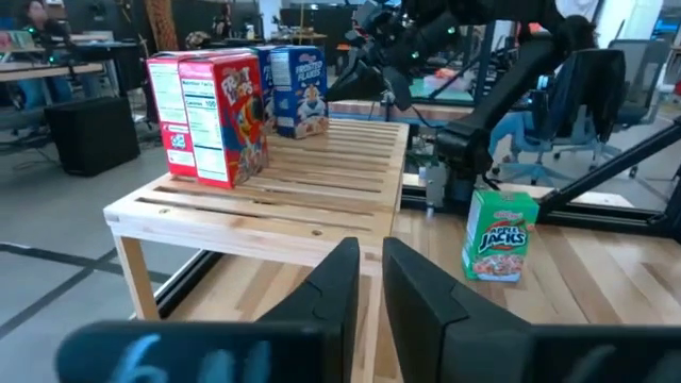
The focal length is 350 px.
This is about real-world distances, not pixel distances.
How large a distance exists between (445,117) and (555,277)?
3.970 ft

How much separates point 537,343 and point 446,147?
611 mm

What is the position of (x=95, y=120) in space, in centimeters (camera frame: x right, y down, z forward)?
(-205.8, -61.2, 283.4)

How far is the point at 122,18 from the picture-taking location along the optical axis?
146.36 inches

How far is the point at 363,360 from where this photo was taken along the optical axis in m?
0.359

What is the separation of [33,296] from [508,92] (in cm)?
216.8

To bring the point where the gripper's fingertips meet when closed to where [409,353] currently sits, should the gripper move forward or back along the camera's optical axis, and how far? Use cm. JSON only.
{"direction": "back", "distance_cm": 3.1}

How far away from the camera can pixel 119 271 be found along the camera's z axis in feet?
5.941

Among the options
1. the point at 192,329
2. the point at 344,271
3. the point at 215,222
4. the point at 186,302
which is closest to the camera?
the point at 192,329

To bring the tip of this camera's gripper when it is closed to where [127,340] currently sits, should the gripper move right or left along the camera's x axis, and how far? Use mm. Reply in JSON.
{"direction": "left", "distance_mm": 32}

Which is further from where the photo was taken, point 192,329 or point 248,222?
point 248,222

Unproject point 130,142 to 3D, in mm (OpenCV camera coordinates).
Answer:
(-2003, -493, 3222)

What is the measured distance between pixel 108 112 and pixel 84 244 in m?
1.439

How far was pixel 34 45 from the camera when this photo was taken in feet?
9.311

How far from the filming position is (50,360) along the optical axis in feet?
4.379

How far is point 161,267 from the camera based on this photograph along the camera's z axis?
1.853m

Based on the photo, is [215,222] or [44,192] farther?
[44,192]

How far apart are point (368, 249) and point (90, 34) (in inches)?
175.24

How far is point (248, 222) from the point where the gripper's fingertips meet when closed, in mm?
199

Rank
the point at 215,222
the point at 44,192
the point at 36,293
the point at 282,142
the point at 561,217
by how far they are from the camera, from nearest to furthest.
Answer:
the point at 215,222 → the point at 282,142 → the point at 561,217 → the point at 36,293 → the point at 44,192

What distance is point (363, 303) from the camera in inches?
17.23

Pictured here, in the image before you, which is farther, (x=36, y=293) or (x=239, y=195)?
(x=36, y=293)

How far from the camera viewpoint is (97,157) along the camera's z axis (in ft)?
9.563

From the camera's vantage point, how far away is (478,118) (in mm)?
599

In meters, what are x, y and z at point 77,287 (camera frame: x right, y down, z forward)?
(-1.324, 0.465, 1.698)

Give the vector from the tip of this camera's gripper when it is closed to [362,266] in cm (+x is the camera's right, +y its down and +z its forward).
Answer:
(0.5, 3.7, 15.8)

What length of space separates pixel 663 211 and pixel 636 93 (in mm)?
3371
